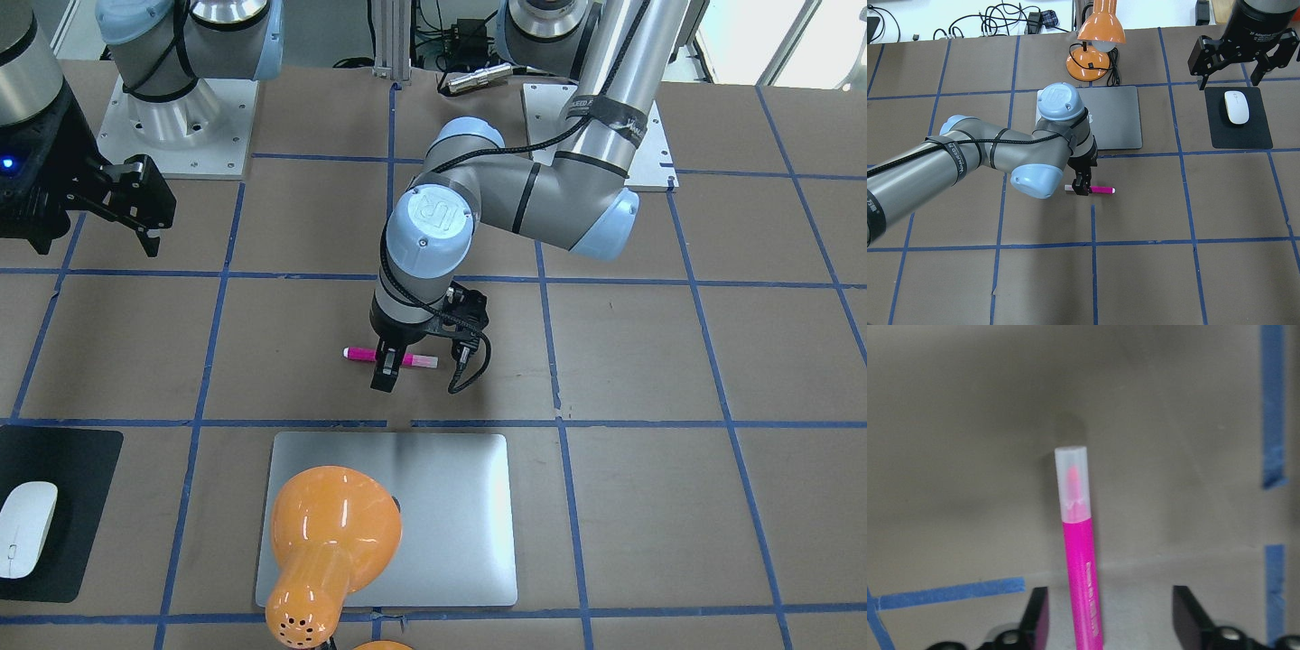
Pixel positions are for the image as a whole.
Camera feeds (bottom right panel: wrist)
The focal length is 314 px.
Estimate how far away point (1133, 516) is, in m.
0.166
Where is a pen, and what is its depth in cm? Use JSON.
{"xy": [1082, 582], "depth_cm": 16.9}
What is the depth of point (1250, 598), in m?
0.175
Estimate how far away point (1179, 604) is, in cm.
14.0
